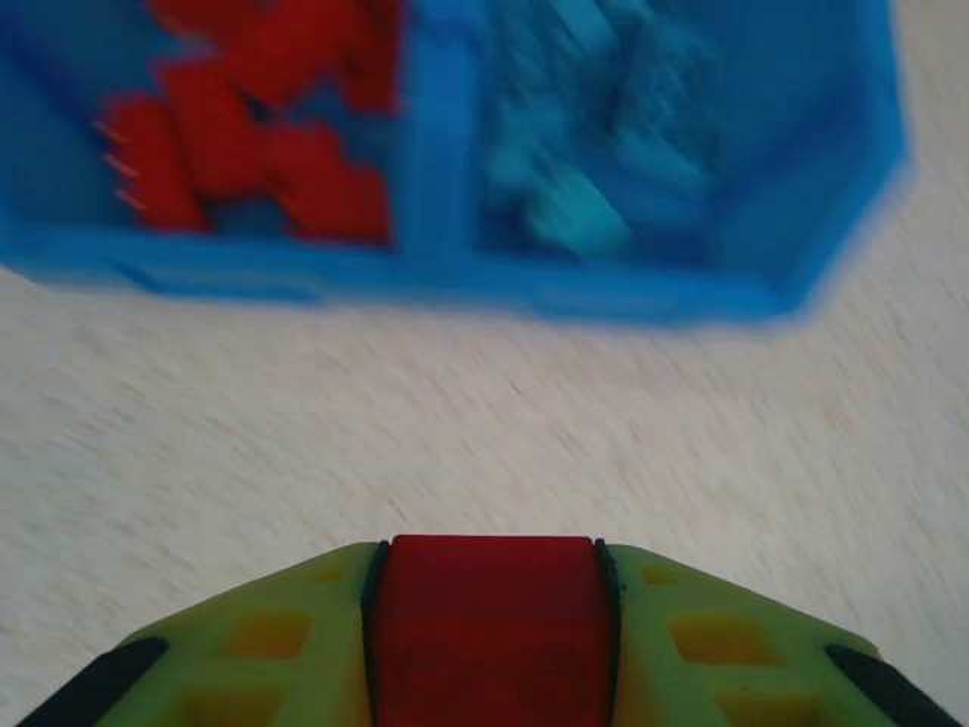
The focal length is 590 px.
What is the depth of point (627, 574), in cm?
7.8
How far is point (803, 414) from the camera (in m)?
0.289
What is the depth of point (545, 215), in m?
0.251
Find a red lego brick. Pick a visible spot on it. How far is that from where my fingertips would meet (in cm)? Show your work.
Where the fingertips would meet: at (492, 579), depth ≈ 9.3 cm
Red lego brick: at (492, 632), depth ≈ 7.4 cm
Ahead = object depth - fingertip depth = 7.4 - 9.3 = -1.9 cm
Right of the fingertips ≈ 0.0 cm
Down from the fingertips ≈ 0.0 cm
Straight-line distance = sqrt(ahead^2 + right^2 + down^2) = sqrt((-1.9)^2 + 0.0^2 + 0.0^2) = 1.9 cm
